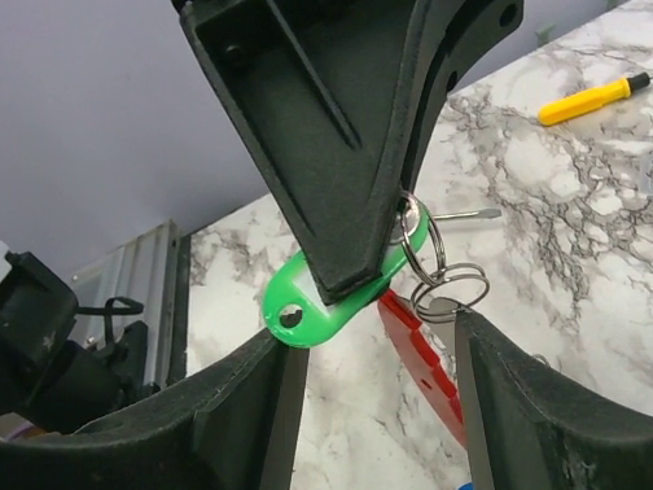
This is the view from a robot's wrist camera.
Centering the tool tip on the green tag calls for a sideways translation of 2.1 cm left.
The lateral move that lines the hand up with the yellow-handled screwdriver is 18.3 cm right.
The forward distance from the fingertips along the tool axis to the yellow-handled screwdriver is 32.9 cm.
